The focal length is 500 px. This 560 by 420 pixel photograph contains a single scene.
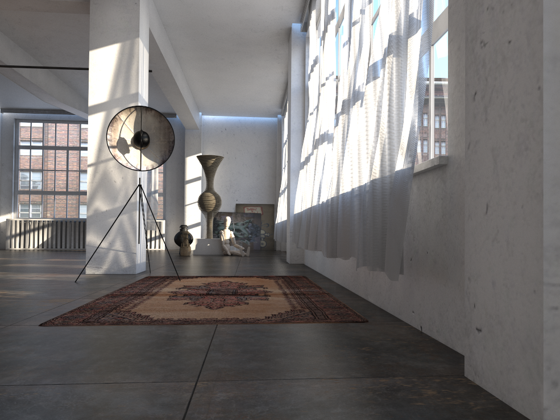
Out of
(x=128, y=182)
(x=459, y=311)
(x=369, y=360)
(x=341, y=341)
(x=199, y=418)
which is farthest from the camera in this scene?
(x=128, y=182)

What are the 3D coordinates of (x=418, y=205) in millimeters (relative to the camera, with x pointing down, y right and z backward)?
(-24, 738, -2653)

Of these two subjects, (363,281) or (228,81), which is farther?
(228,81)

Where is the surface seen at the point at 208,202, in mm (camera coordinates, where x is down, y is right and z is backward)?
(-169, -1644, -11759)

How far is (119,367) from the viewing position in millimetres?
1887

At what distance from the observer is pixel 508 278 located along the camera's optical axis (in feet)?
4.80

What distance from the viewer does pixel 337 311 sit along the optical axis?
3181 mm

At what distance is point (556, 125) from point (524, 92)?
0.49 ft

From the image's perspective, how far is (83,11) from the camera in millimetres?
6710

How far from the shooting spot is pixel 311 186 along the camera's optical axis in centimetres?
576

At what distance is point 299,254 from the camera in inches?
329

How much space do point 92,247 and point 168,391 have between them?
4915mm

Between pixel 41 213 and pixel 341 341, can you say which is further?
pixel 41 213

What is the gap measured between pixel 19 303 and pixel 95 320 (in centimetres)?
102

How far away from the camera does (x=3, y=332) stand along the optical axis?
8.40 ft

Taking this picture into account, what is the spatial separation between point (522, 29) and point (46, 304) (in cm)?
334

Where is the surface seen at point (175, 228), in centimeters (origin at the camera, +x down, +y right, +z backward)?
(56, -307, -1502)

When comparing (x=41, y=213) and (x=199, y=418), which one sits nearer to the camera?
(x=199, y=418)

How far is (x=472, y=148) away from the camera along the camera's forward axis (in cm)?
173

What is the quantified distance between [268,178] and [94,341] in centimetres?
1301

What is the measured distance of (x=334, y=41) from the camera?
550 centimetres

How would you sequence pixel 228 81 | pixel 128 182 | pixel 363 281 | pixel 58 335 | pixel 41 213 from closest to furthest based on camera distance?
1. pixel 58 335
2. pixel 363 281
3. pixel 128 182
4. pixel 228 81
5. pixel 41 213

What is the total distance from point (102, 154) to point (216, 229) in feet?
28.7
